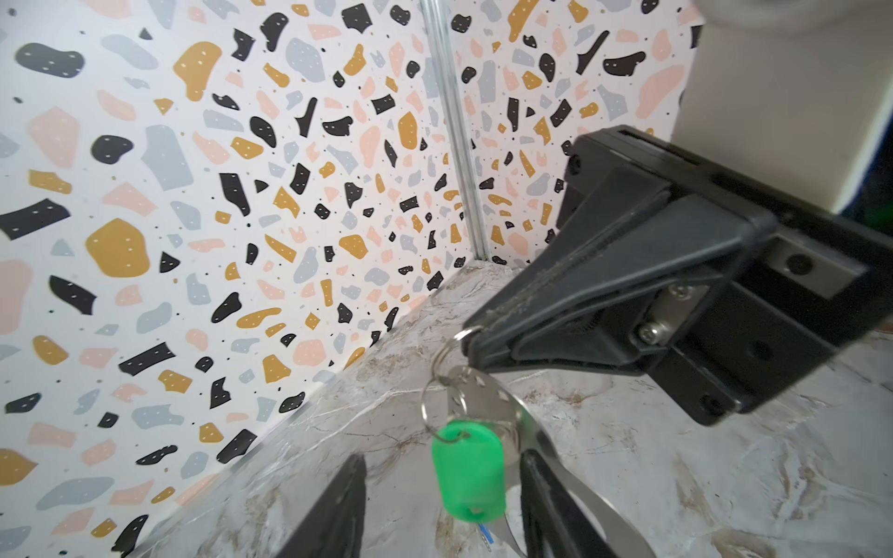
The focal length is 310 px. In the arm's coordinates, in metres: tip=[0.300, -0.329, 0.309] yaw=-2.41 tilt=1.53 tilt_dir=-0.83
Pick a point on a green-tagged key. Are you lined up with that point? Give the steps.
Green-tagged key: pixel (468, 475)
Where the gripper would land if lowered vertically: (438, 477)
Offset right in the picture ≈ 0.009 m
Offset up in the picture ≈ 0.000 m
Picture right, in the arm's axes = (cos(yaw), sin(yaw)) = (cos(-2.41), sin(-2.41)) = (-0.744, -0.668)
Picture up, in the arm's axes = (-sin(yaw), cos(yaw)) = (0.668, -0.744)
Move = offset right × picture right + offset up × picture up = 0.009 × (-0.744, -0.668) + 0.000 × (0.668, -0.744) = (-0.007, -0.006) m
Goal = tip + move = (0.300, -0.329) + (-0.007, -0.006) = (0.293, -0.335) m
Distance to move = √((-0.007)² + (-0.006)²) = 0.009 m
Lined up (within 0.02 m)? 0.009 < 0.02, so yes
